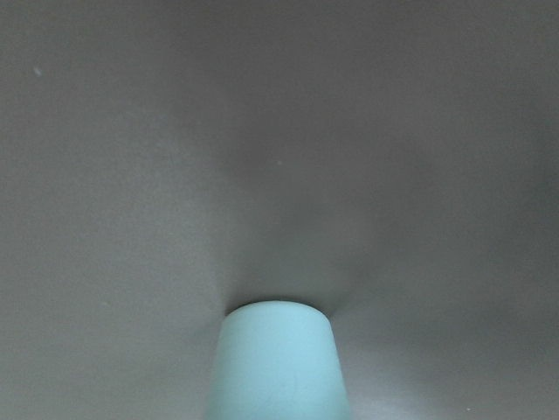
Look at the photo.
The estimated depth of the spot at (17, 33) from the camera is 9.5cm.
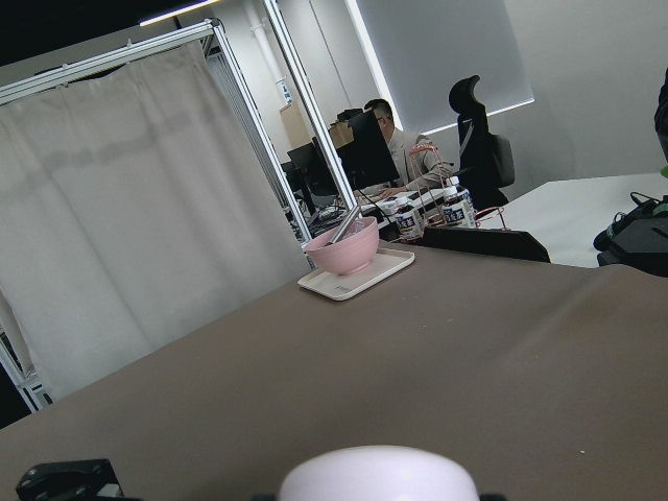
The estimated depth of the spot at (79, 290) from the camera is 173.9cm.
